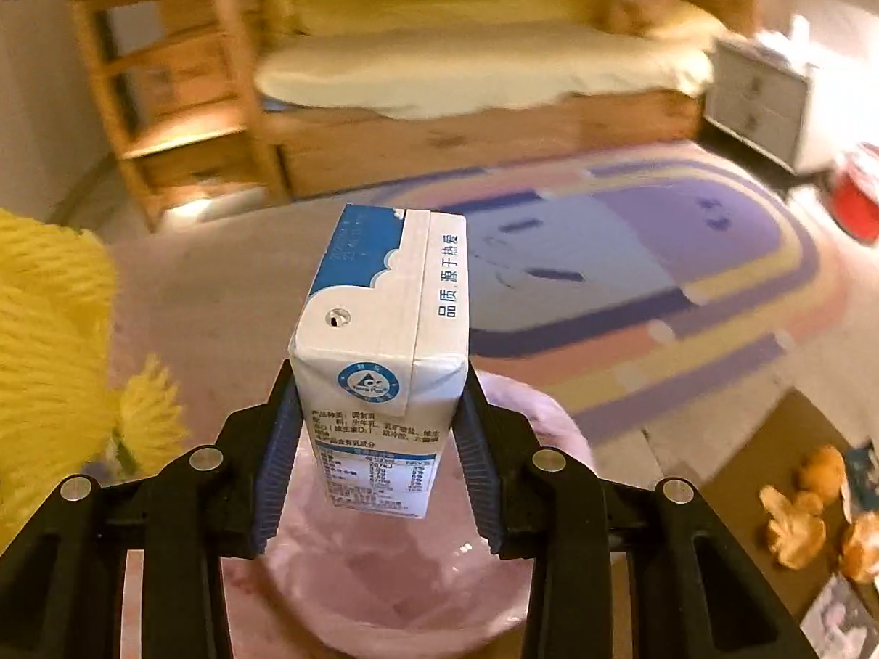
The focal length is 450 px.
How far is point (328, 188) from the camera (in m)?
1.328
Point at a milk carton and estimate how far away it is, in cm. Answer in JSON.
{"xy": [385, 352], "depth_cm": 9.7}
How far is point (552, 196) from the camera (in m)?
1.158
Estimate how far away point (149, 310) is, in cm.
102.2
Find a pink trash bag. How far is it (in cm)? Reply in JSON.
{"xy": [407, 591], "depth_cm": 30.4}
